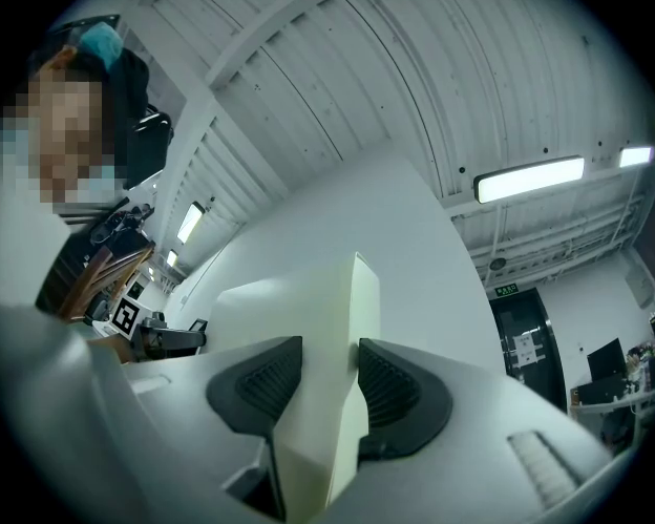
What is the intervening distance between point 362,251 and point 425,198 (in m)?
0.196

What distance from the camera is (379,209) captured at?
392 millimetres

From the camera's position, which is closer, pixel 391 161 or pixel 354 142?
pixel 391 161

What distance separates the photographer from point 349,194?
1.914 ft

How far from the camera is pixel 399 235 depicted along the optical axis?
0.946 ft

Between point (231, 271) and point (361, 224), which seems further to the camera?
point (231, 271)

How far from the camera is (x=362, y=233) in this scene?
1.187ft

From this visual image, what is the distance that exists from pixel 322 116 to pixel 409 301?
1471 millimetres

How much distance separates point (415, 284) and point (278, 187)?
145.7 cm

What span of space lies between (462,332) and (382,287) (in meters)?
0.126

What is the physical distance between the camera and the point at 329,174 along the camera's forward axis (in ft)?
3.502

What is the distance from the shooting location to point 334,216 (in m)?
0.518

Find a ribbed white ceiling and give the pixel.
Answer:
(336, 89)

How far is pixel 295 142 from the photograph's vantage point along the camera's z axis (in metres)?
1.198

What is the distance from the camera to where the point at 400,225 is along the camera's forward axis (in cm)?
30.6

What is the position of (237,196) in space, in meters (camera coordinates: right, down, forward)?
(-1.125, -0.813, 1.753)

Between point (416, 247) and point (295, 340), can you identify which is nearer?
point (295, 340)

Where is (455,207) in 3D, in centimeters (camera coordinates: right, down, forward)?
(108.4, -46.6, 108.8)
